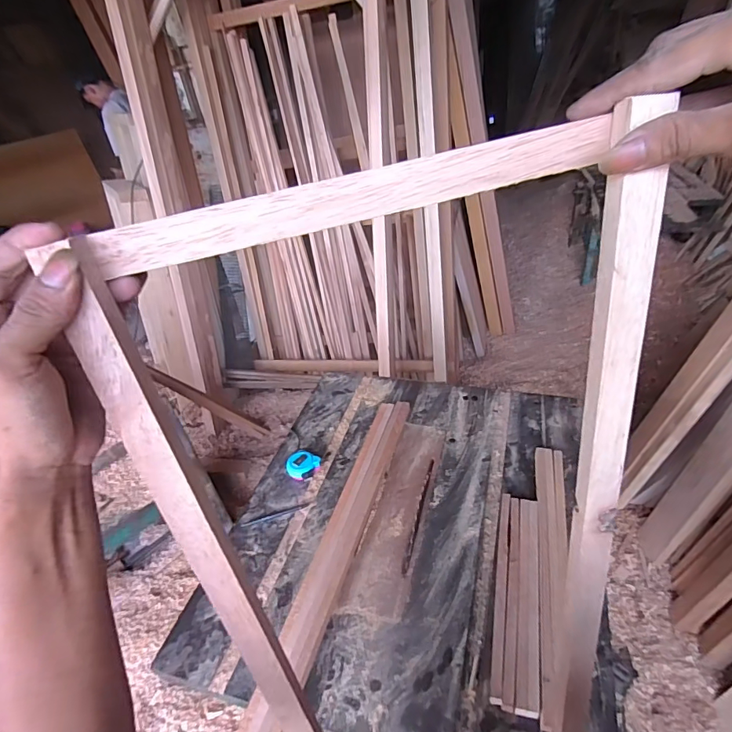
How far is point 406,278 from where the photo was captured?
1965 millimetres

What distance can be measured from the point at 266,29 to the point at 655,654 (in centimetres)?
243.2

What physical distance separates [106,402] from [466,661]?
2.266 ft

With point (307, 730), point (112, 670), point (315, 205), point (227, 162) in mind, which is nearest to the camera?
point (315, 205)

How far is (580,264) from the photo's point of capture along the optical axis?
2568 mm

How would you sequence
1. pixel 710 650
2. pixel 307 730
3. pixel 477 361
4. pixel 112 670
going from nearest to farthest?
pixel 112 670, pixel 307 730, pixel 710 650, pixel 477 361

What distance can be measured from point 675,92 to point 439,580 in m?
0.775

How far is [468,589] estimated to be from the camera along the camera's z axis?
2.568ft

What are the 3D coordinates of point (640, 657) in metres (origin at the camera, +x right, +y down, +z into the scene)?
(0.773, 0.820, 1.243)

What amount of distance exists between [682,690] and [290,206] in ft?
5.323

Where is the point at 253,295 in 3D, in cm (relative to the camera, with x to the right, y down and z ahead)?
(-53.7, -34.0, 220.0)

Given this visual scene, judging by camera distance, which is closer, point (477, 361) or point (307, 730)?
point (307, 730)

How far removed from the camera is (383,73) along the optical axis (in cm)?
145.8

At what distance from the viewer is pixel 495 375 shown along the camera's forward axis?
7.146ft

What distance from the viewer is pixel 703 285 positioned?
6.885 feet

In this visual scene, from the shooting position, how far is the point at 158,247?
0.246 m

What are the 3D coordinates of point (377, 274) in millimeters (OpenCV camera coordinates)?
(46, -329, 1638)

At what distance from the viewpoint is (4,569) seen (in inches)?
9.19

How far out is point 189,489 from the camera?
0.931 ft

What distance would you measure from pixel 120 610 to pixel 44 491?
145.3 cm

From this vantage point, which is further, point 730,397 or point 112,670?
point 730,397

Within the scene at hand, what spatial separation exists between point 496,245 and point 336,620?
1861mm

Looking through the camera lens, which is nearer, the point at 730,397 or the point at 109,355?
the point at 109,355
